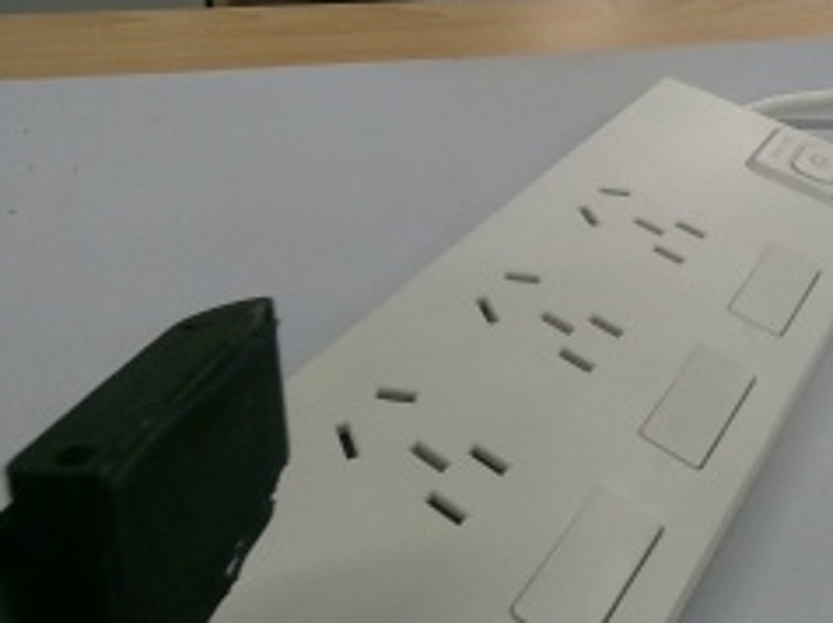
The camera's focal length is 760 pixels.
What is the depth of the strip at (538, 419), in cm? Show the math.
Real span ~ 8.5 cm
Edge pixels: (359, 324), (727, 520)
Span in pixels = sqrt((727 - 359)**2 + (520 - 324)**2) = 417 px
Depth = focal length * real span / span in pixels = 760 * 8.5 / 417 = 15.5 cm
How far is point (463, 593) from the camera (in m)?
0.125
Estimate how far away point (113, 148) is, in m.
0.237
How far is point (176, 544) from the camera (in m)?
0.069
